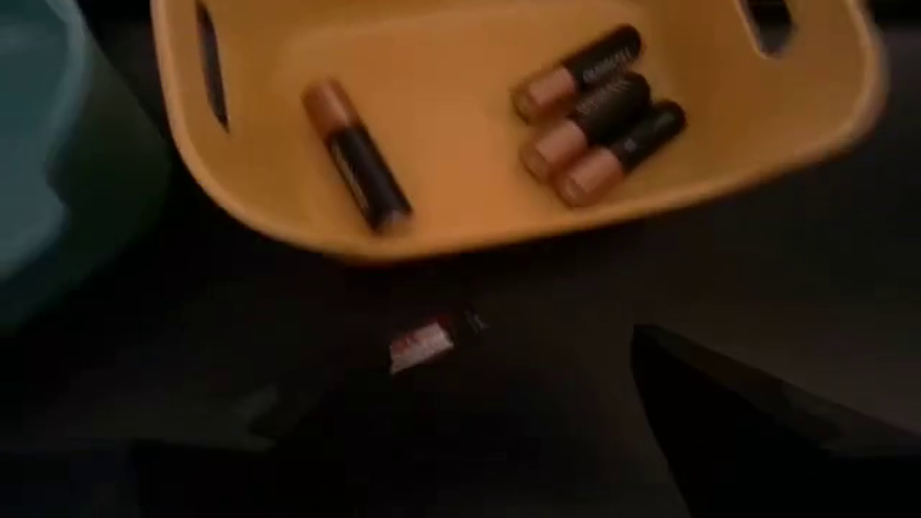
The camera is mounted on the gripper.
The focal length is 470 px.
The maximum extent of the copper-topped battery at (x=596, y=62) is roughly 2.0 inches.
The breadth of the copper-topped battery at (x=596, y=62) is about 0.5 inches.
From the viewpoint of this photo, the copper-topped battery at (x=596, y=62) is 6.1 inches away.
